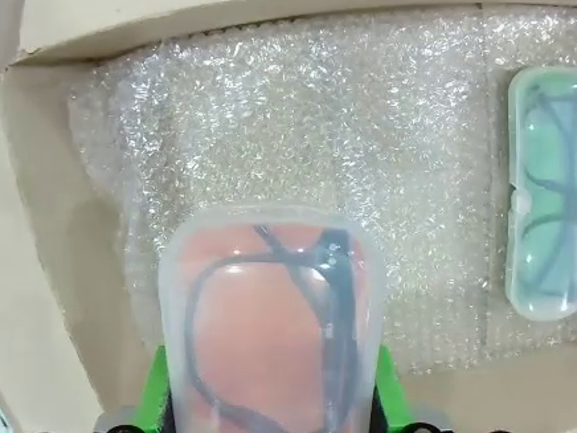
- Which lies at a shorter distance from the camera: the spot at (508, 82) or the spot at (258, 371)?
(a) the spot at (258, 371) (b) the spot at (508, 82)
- a
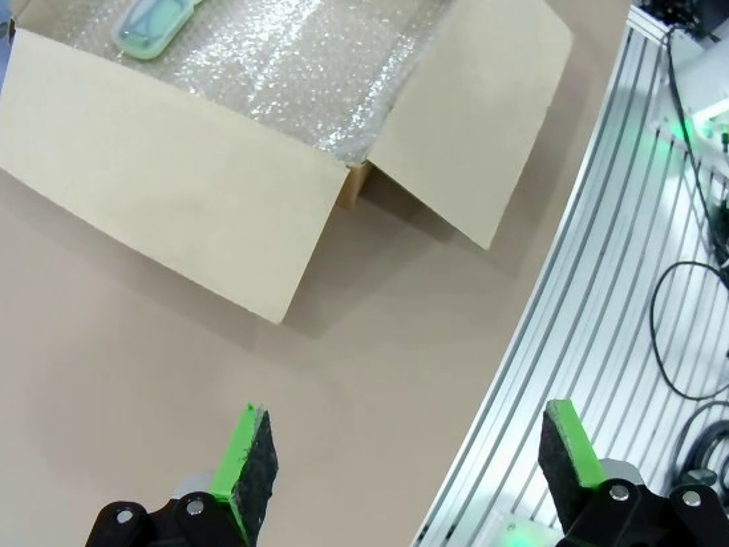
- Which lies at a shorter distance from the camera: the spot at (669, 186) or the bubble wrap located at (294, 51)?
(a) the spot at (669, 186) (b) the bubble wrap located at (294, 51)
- b
